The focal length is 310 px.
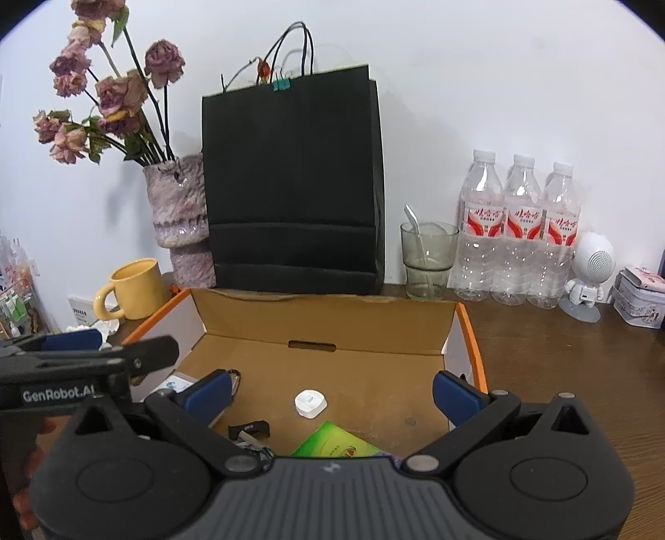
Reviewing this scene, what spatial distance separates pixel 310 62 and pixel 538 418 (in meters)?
0.515

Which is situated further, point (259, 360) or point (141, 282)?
point (141, 282)

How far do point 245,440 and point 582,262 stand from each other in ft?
1.623

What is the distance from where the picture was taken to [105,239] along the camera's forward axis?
693 millimetres

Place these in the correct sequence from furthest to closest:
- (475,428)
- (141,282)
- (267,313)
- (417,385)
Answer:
(141,282) → (267,313) → (417,385) → (475,428)

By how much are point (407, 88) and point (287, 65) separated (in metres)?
0.194

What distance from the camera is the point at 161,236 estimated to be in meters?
0.456

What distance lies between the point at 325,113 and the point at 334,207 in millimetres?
119

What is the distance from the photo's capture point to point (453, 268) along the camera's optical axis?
43.1cm

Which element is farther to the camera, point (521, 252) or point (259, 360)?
point (521, 252)

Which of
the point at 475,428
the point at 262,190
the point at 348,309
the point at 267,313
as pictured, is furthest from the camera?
the point at 262,190

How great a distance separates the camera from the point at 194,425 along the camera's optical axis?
6.8cm

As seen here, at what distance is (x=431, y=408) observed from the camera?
0.270m

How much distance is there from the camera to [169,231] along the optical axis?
45.0 centimetres

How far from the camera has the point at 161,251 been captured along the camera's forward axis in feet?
2.113

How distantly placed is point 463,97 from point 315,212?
280 millimetres

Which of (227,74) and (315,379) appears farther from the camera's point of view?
(227,74)

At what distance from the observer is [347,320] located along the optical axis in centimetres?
33.7

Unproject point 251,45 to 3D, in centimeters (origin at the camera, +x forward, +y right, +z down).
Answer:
(37.6, -13.9, -42.7)

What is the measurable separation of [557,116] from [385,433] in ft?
1.601

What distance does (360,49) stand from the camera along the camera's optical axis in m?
0.349

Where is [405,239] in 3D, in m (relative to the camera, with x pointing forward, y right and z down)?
(0.422, 0.100, -0.083)

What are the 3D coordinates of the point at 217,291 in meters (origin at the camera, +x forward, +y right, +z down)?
(0.360, -0.142, -0.010)
